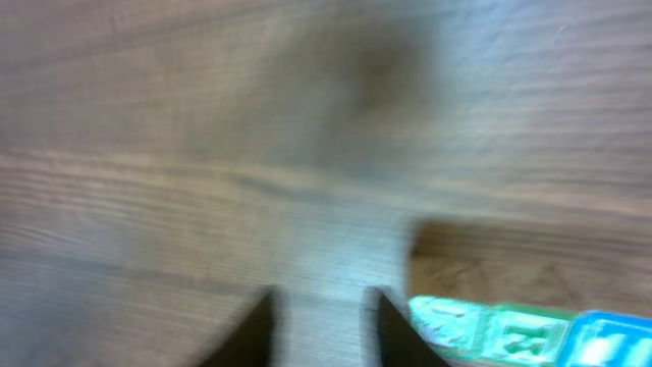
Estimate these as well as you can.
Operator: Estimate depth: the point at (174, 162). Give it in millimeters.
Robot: 172 millimeters.
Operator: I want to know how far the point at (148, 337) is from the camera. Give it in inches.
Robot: 8.8 inches.
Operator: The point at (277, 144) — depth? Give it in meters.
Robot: 0.157 meters.
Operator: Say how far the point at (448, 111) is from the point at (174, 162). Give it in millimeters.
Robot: 136 millimeters.
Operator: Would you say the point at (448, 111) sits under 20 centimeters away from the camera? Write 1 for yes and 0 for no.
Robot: 1
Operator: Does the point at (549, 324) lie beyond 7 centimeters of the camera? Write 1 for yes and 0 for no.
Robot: 1
